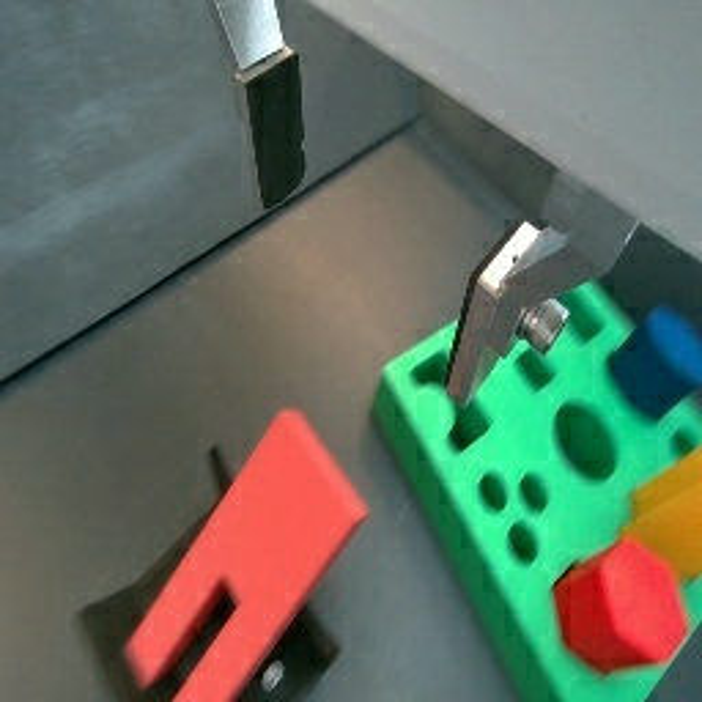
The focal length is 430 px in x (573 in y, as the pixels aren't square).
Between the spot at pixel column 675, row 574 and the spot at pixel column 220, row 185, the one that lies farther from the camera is the spot at pixel column 220, row 185.
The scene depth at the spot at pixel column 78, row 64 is 35.6 cm.
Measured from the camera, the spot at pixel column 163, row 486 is 32.9 cm away.
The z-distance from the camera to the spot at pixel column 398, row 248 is 46.8 cm.
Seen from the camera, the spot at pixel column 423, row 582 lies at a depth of 32.6 cm.
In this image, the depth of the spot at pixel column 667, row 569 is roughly 24.9 cm.
